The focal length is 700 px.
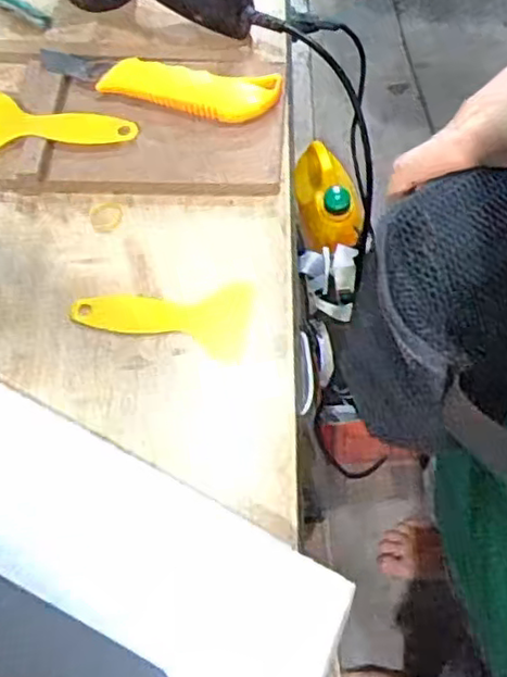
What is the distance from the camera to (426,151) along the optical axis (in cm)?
34.9

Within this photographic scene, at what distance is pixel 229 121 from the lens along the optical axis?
1.661ft

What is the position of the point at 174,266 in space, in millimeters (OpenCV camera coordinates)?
(-54, -50, 489)

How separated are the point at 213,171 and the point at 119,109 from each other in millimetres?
90

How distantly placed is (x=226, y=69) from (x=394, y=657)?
3.293 ft

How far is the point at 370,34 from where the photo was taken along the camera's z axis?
1556 millimetres

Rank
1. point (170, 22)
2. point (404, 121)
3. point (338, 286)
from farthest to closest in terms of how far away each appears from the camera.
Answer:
point (404, 121)
point (338, 286)
point (170, 22)

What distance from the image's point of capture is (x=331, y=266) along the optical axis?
968mm

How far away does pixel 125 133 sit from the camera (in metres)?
0.51

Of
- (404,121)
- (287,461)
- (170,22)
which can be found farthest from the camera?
(404,121)

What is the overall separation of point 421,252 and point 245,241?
19.2 cm

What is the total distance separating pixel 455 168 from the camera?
34.1cm

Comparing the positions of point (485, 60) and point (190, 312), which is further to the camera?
point (485, 60)

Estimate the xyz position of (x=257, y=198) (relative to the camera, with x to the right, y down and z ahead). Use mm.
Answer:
(3, -101, 499)

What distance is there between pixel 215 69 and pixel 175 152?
76 mm

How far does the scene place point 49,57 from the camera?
0.54m

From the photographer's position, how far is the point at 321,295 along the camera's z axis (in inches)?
37.70

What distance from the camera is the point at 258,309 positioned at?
1.559 ft

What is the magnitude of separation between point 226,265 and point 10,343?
0.15m

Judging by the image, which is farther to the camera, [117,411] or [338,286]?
[338,286]

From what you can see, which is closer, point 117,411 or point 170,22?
point 117,411

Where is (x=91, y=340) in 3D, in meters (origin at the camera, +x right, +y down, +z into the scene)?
(-0.105, -0.001, 0.480)

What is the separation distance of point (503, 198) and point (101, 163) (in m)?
0.30
